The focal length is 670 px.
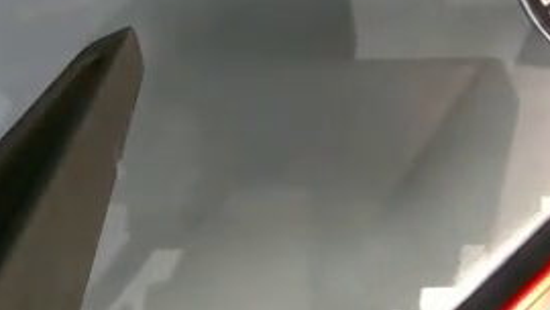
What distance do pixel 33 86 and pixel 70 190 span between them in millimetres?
79

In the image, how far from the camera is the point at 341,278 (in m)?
0.17

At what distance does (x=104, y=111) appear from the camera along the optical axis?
0.12 m

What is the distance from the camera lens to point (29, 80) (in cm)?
17.2

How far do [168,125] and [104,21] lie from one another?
3.1cm

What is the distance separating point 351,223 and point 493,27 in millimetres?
60

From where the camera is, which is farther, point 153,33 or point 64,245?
point 153,33

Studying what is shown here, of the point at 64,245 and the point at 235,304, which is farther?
the point at 235,304

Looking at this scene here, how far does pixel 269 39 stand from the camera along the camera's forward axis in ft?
0.55

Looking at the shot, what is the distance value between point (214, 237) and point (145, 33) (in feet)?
0.17

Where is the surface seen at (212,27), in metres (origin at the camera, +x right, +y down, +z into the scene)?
(-0.015, -0.032, 0.168)

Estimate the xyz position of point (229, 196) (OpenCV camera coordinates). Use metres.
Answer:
(-0.011, 0.010, 0.167)

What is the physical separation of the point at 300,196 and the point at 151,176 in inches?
1.45

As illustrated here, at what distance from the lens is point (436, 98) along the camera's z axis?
16.2 centimetres

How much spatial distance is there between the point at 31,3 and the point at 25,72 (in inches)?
0.69

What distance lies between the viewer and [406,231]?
0.16 meters

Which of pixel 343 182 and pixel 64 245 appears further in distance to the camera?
pixel 343 182

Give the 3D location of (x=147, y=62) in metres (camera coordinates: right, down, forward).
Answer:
(-0.031, -0.023, 0.169)

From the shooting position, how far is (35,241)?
9.2 centimetres

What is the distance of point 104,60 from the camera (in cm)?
11.8

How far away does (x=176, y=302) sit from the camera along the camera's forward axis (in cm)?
16.9
